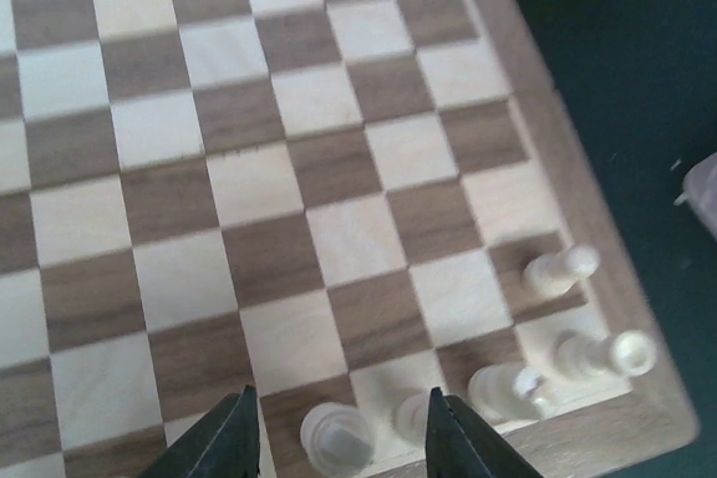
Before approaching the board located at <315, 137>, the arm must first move 1 cm to the left and 3 cm up.
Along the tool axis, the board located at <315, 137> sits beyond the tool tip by 11 cm.
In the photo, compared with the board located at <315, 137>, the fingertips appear lower.
